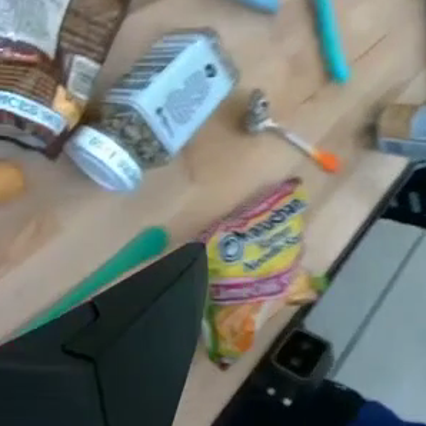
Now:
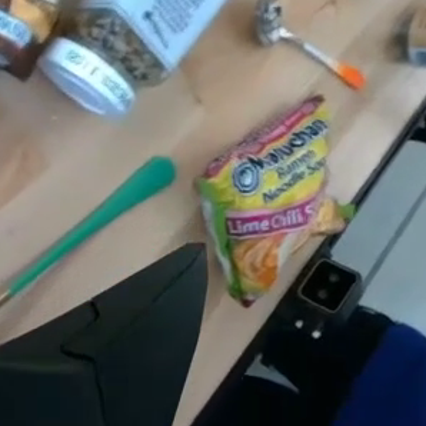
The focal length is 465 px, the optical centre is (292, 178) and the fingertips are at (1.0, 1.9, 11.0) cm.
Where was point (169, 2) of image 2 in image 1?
[177, 100]
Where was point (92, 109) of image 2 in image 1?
[105, 185]
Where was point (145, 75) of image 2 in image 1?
[152, 158]
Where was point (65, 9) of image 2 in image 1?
[91, 103]
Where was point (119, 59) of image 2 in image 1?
[132, 145]
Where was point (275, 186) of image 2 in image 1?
[256, 257]
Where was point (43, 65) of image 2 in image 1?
[69, 148]
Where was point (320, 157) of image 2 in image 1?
[297, 233]
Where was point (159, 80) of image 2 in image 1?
[163, 163]
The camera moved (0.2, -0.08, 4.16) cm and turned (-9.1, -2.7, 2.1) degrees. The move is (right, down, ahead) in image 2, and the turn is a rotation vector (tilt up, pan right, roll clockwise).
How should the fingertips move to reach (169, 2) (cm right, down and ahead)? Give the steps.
Match in image 1: (177, 100)
Lens distortion: small, but the shift is too small to rely on once the turn is undone
Estimated depth ≈ 21.7 cm
Right of the camera = (x - centre x) × depth / focal length = (169 - 292) × 21.7 / 465 = -5.7 cm
Down from the camera = (y - centre y) × depth / focal length = (2 - 178) × 21.7 / 465 = -8.2 cm
Offset = (right, down, depth) - fingertips = (-5.7, -8.2, 21.7) - (1.0, 1.9, 11.0) = (-6.7, -10.1, 10.7) cm
Would closing now pinch that exact spot? no
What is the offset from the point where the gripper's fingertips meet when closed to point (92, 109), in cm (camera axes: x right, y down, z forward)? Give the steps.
Match in image 1: (105, 185)
Lens distortion: small
Corrected for the turn = (105, 185) rotated by (9.1, 2.7, -2.1) degrees = (128, 118)
Shift in x = 128 - 92 = 36 px
Pixels from centre = 128 - 292 = -164 px
Depth = (focal length × move right - pixels from centre × move ahead) / shift = (465 × 0.2 - (-164) × 4.16) / 36 = (93 - (-682.24)) / 36 = 775.24 / 36 = 21.5 cm
Right of the camera = (x - centre x) × depth / focal length = (92 - 292) × 21.5 / 465 = -9.2 cm
Down from the camera = (y - centre y) × depth / focal length = (109 - 178) × 21.5 / 465 = -3.2 cm
Offset = (right, down, depth) - fingertips = (-9.2, -3.2, 21.5) - (1.0, 1.9, 11.0) = (-10.2, -5.1, 10.5) cm
Would closing now pinch that exact spot? no
